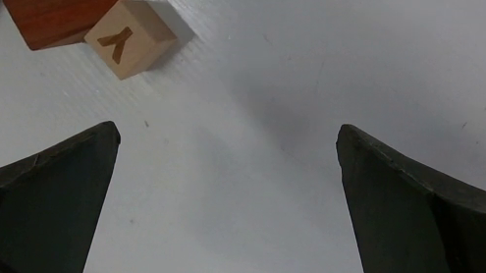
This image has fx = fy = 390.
**Question:** If the reddish-brown block at (53, 15) were moved slightly leftward in the frame, would it get farther from the tan cube at (130, 37) in the image?
**Answer:** Yes.

**Question:** Suppose the tan cube at (130, 37) stays put and the gripper edges right from the camera's view. Does the gap between them shrink?
**Answer:** No.

**Question:** Of the two upright gridlines in a rule-of-thirds overlay, which one, right or left, is closer to the reddish-brown block at (53, 15)?
**Answer:** Left.

